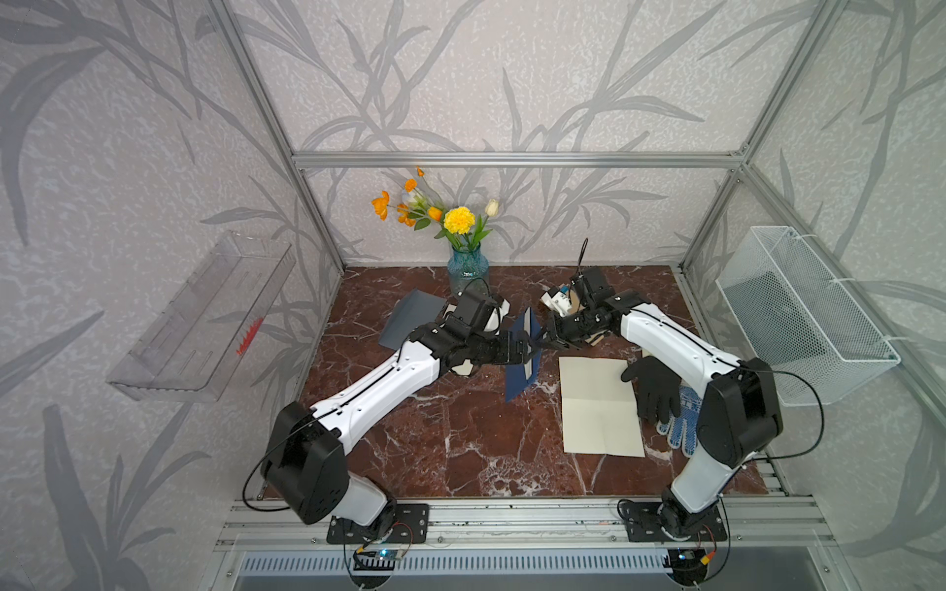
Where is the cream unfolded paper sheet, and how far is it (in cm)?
(602, 424), 88.7 cm
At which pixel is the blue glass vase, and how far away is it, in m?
(468, 272), 1.047 m
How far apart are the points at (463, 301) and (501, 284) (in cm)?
56.4
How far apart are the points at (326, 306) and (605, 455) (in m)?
0.943
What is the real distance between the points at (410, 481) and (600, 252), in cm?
90.0
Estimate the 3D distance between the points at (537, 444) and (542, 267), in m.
0.589
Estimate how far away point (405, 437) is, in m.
0.871
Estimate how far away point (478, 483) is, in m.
0.805
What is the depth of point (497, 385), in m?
0.956
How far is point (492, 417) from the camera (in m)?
0.901
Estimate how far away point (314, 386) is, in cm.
95.6
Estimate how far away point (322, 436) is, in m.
0.445
